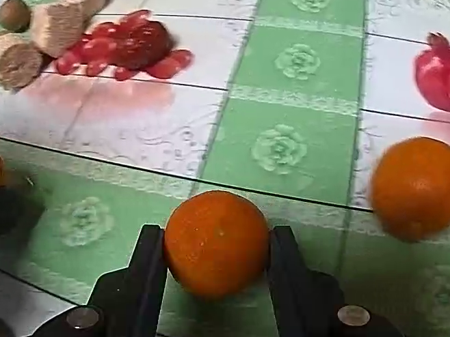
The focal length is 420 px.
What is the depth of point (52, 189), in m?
0.170
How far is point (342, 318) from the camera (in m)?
0.076
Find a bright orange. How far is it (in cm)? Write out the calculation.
Position in the image: (215, 234)
Edge pixels: (200, 193), (233, 292)
Size in pixels = √((233 - 200)² + (292 - 193)²) = 104 px
Real size ≈ 2.9 cm
Distance from the camera = focal length × real size / size in pixels = 420 × 2.9 / 104 = 11.7 cm
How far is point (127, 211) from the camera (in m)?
0.158
